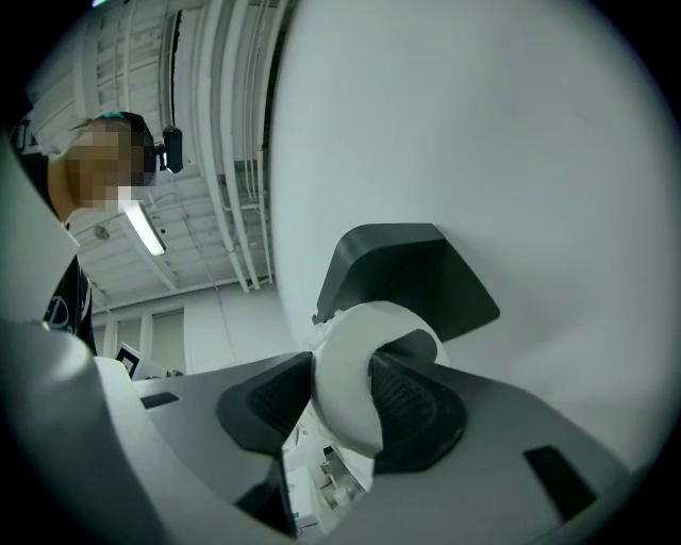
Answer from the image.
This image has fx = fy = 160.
Which of the point at [202, 252] and the point at [363, 176] is at the greater distance from the camera? Return JSON.
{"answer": "point at [202, 252]"}
i need the depth for the point at [464, 262]
Answer in m. Roughly is fine. Return JSON.
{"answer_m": 0.1}
Can you see whether the point at [308, 162] or the point at [256, 291] is farther from the camera? Return JSON.
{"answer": "point at [256, 291]"}
how far apart the point at [259, 235] and the point at [363, 176]
Answer in m. Roughly is fine. Return JSON.
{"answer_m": 2.3}
What's the range from the camera to the point at [259, 235] in m? Roughly is fine. Return JSON.
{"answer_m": 2.1}
